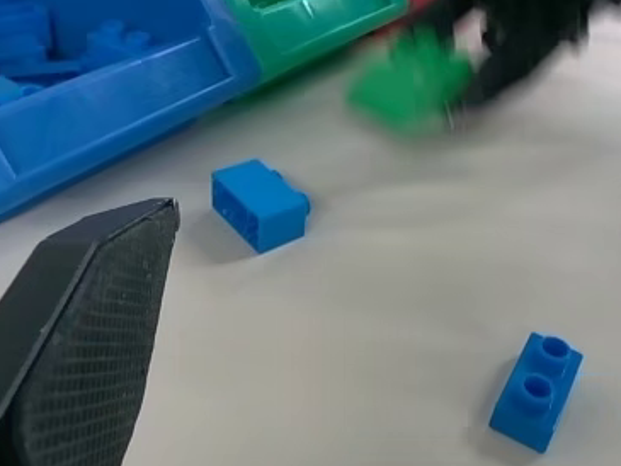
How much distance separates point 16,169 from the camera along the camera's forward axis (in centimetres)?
20.8

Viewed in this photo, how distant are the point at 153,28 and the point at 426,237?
0.487ft

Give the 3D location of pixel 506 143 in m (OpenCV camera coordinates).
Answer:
(0.085, -0.039, 0.285)

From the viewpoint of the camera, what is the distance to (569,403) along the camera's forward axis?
180 millimetres

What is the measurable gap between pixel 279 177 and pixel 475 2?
12.5 centimetres

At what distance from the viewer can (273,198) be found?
229 mm

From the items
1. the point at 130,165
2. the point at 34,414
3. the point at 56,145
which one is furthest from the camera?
the point at 130,165

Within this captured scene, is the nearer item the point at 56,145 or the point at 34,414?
the point at 34,414

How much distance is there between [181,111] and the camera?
0.802 feet

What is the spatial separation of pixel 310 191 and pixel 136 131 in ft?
0.216

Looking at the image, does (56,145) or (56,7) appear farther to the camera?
(56,7)

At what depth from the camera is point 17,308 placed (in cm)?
6.9

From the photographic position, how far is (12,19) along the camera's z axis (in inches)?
12.26

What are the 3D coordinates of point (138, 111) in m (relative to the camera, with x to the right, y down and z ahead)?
(-0.060, -0.043, 0.236)

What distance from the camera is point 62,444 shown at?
0.220 ft

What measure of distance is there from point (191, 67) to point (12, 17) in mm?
117

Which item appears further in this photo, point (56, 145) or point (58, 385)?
point (56, 145)

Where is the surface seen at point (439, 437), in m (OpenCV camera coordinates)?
(0.032, 0.051, 0.169)

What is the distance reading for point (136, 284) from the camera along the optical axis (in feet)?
0.282

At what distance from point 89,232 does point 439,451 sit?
115 millimetres

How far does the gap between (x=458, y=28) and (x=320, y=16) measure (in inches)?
2.48

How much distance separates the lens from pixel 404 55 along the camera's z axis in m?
0.281

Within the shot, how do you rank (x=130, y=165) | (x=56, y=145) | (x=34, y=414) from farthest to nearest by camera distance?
(x=130, y=165), (x=56, y=145), (x=34, y=414)
